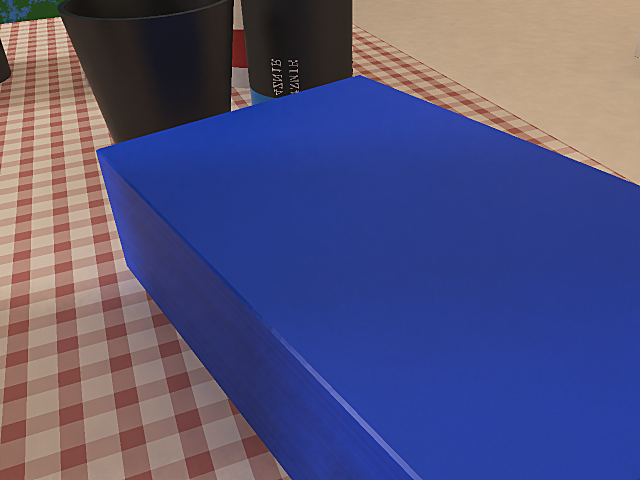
Query: So how far is the point at 107,231 from the cup located at 153,60? A rough figure will do.
Result: 8 cm
Query: Estimate how far from the lens the cup located at 153,60 is. A rough figure will do.
Result: 27 cm
Query: Tell me the distance from the viewpoint to the point at 609,190. A rough figure will do.
Result: 19 cm
Query: Please tell me the depth of the point at 75,455 as seen from the camera. A rough figure will do.
Result: 18 cm
Query: depth of the point at 336,441
A rough figure will do.
Result: 13 cm
Query: The point at 234,265 vs the point at 107,231, which is nearer the lens?
Result: the point at 234,265
Query: Guess how far the point at 176,199 is from the lens. A rough figure will do.
Result: 19 cm
Query: The point at 143,202: less than 30 cm from camera? (Y/N)
Result: Y
